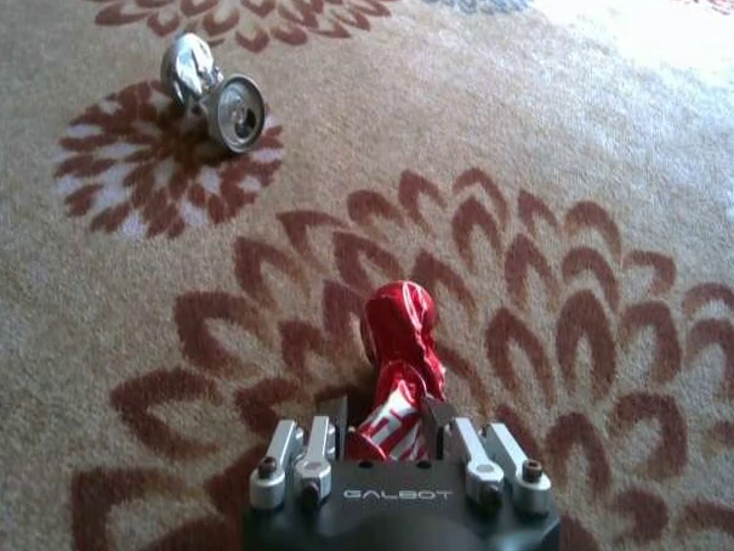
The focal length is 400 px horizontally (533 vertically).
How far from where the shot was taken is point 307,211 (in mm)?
368

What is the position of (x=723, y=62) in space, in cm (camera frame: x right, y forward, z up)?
(61.6, 68.8, 27.5)

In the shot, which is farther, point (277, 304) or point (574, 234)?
point (574, 234)

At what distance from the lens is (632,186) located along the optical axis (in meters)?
0.455

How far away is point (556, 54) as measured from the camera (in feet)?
2.083

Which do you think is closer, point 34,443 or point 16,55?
point 34,443

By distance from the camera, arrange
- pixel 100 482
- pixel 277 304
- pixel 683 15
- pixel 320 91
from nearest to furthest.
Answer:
pixel 100 482, pixel 277 304, pixel 320 91, pixel 683 15

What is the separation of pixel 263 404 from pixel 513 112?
16.78 inches

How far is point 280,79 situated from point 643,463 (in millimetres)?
465

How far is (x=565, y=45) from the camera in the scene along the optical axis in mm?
660

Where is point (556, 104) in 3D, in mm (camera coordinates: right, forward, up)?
(258, 542, 174)

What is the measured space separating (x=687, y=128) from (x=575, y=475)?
0.486 metres

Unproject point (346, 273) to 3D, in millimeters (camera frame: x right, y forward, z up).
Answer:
(-17, 334, 1)

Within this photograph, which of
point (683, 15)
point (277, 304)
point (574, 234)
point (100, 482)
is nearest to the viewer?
point (100, 482)

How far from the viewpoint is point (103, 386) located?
257mm

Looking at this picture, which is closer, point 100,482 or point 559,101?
point 100,482

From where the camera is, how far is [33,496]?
8.60 inches

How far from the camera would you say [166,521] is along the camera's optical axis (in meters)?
0.220

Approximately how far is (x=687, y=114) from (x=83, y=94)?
0.780m

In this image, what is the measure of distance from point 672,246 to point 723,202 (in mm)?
123

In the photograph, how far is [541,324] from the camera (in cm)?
32.9

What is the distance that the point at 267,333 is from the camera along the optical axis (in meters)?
0.294

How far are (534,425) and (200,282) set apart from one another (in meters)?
0.264
